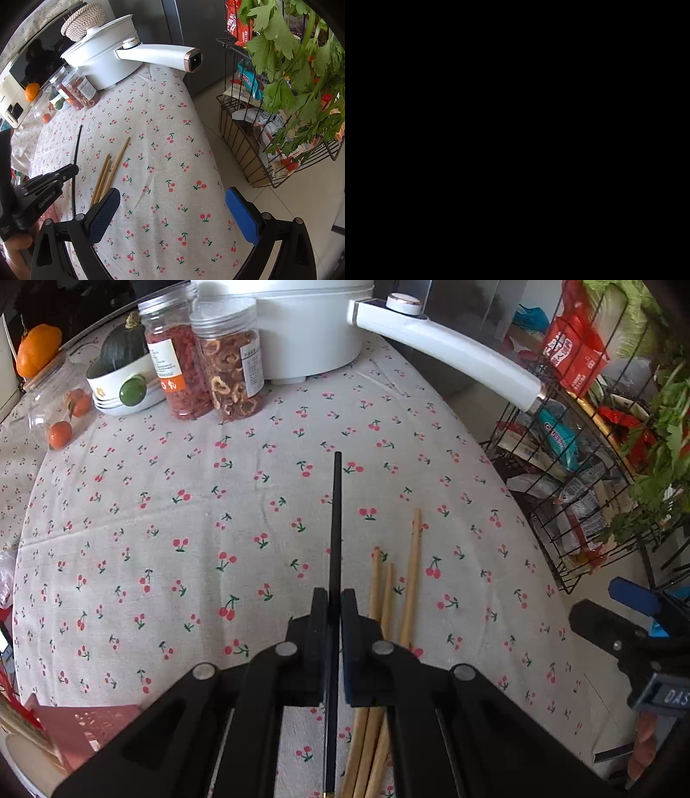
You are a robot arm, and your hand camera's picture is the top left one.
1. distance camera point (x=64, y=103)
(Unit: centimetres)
29.7
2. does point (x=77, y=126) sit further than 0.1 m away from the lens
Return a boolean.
true
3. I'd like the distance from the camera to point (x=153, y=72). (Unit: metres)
0.311
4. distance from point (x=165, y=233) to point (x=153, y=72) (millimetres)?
361
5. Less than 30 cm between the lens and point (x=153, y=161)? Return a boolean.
true
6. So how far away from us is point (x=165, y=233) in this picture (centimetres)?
15.4
